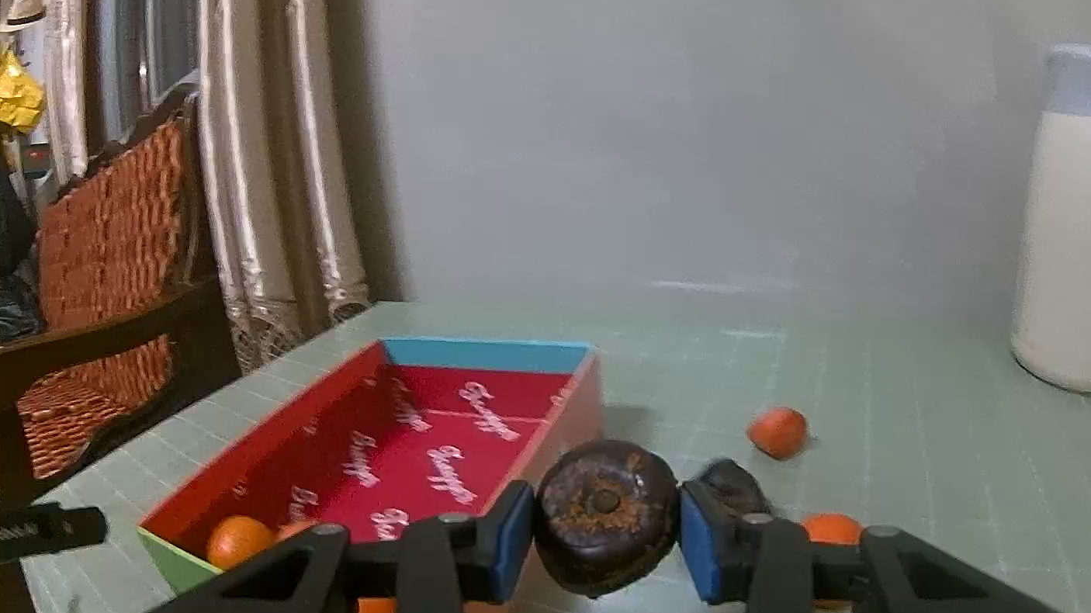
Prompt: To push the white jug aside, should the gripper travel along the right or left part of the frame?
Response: Right

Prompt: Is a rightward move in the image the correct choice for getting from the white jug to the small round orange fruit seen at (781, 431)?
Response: No

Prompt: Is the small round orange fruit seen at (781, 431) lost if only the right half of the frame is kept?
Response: No

